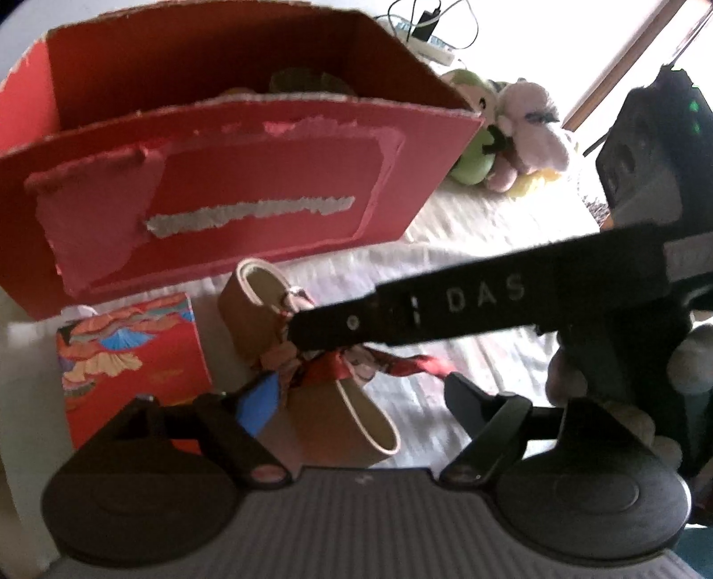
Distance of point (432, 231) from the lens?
30 cm

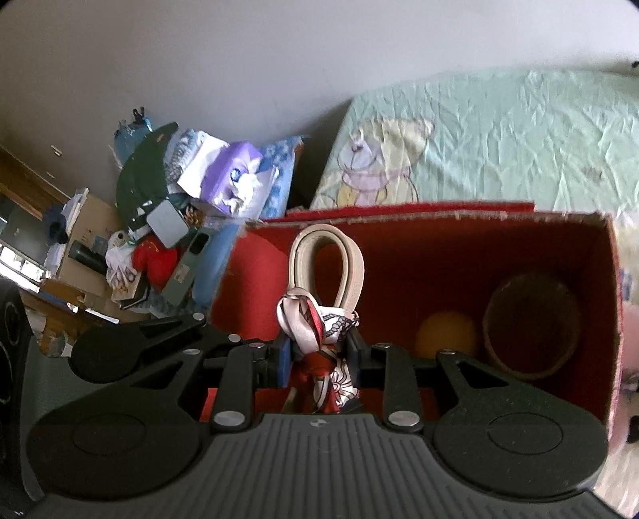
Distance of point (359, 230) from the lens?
22 cm

